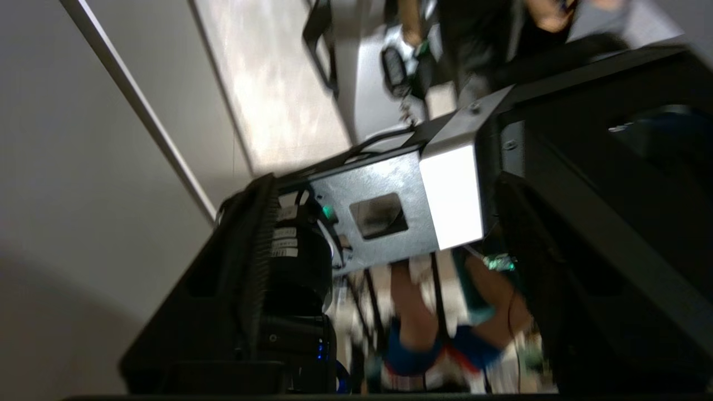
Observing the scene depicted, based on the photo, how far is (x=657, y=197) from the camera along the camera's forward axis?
0.731 ft

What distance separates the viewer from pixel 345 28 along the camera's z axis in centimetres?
57.4

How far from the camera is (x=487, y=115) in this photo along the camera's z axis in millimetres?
330

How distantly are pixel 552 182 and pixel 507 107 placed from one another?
8.6 cm

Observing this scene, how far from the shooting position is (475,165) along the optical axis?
340 mm

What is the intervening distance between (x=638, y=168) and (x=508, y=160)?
108mm

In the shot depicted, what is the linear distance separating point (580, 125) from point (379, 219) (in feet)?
0.661

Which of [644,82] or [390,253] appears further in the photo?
[390,253]

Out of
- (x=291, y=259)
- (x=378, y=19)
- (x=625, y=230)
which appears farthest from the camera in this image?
(x=378, y=19)

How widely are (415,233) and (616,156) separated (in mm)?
200

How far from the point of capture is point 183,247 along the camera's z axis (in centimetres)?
48.4

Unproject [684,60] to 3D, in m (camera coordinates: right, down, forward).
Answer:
(0.270, -0.121, 0.290)

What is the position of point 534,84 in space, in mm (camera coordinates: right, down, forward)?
(170, -117, 337)

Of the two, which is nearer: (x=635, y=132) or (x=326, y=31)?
(x=635, y=132)

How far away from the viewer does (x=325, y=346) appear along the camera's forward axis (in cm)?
29.9

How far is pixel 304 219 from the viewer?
0.360 metres

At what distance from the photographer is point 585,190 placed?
0.249 m

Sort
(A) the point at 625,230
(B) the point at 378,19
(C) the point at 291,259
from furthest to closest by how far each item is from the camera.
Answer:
(B) the point at 378,19 > (C) the point at 291,259 > (A) the point at 625,230

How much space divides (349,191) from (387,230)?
0.067m

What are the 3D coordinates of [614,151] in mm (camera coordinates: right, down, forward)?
(187, -40, 256)

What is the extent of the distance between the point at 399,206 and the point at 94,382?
0.302 meters

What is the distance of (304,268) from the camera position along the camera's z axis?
12.89 inches

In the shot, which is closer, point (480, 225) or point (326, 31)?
point (480, 225)
